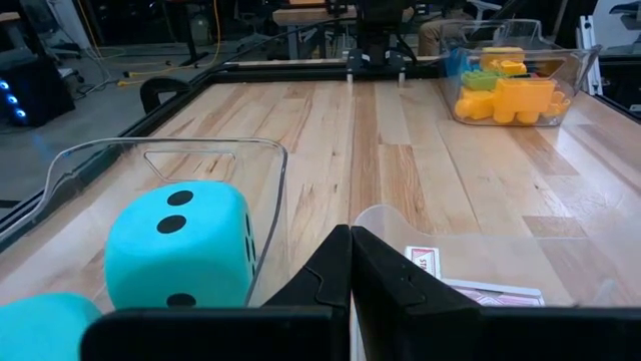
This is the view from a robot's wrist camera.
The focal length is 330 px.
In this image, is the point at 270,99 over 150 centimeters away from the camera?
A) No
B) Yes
A

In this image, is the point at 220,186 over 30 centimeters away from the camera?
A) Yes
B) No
B

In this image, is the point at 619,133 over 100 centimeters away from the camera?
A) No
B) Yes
A

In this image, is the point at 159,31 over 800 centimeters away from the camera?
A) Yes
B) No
B

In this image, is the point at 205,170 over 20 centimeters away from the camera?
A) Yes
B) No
A

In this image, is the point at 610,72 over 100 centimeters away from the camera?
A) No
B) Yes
A

